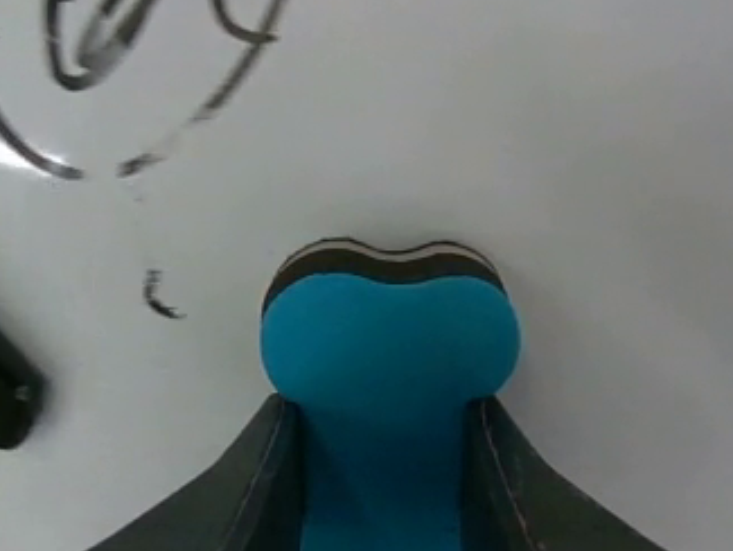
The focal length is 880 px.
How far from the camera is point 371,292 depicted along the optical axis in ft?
0.429

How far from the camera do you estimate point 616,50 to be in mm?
139

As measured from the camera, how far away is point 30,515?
0.154 metres

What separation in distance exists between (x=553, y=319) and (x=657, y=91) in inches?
1.66

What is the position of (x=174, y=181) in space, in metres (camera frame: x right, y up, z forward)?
(-0.029, 0.014, 0.137)

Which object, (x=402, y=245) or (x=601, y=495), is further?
(x=601, y=495)

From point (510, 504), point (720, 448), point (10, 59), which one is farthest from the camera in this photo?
point (720, 448)

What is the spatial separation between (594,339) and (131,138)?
0.282 ft

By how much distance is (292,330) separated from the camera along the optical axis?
13.2 centimetres

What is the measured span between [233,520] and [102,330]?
0.061m

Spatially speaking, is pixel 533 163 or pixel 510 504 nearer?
pixel 510 504

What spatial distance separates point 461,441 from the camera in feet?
0.457

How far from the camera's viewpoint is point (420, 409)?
0.450 feet

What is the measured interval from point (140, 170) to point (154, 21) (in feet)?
0.072

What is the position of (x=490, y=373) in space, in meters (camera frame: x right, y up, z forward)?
(0.019, -0.015, 0.135)

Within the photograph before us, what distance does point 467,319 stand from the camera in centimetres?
13.3

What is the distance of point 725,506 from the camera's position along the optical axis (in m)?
0.173
